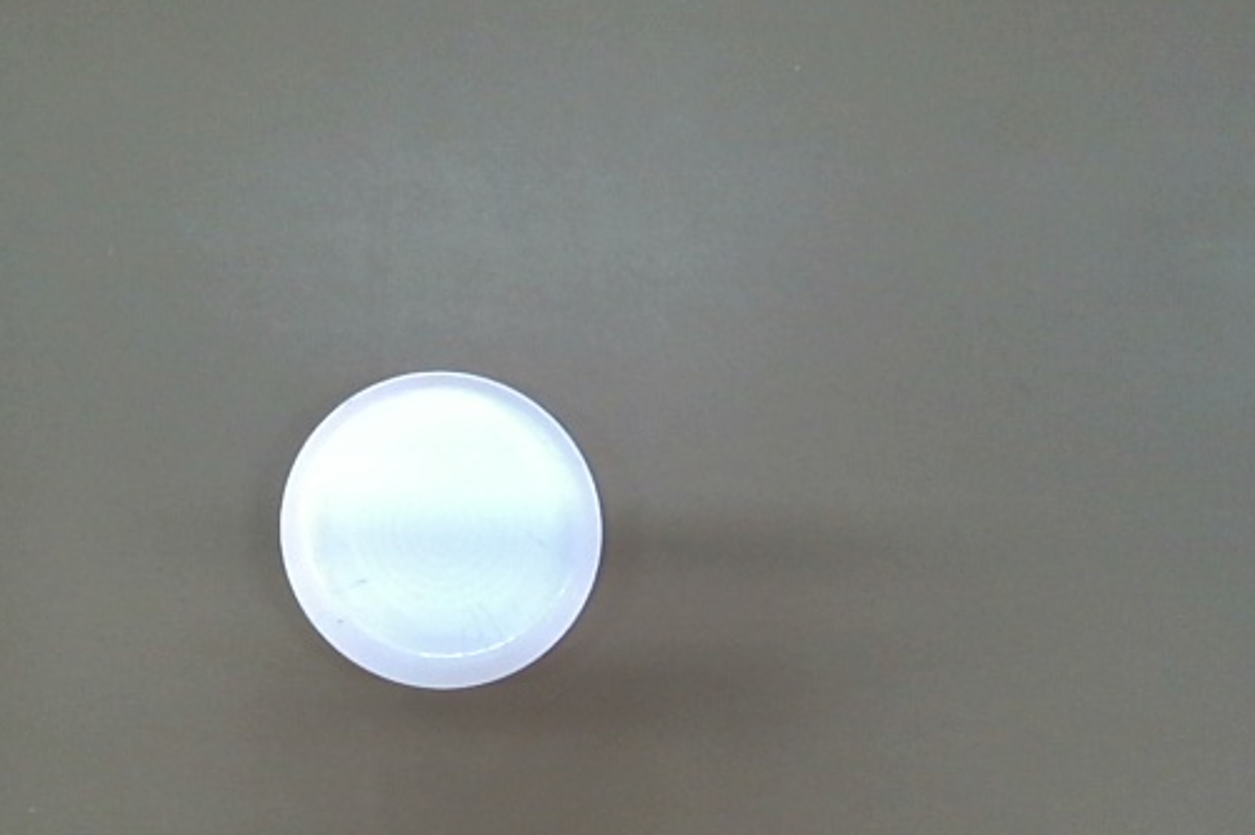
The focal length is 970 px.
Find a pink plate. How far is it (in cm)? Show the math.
Location: (441, 528)
Endpoints: (281, 531), (601, 531)
Apparent size = 601 - 281 = 320 px
Real size ≈ 18.7 cm
Depth = focal length × real size / apparent size = 970 × 18.7 / 320 = 56.7 cm
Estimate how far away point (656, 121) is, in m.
0.539
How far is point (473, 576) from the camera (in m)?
0.575
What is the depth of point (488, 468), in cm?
56.4
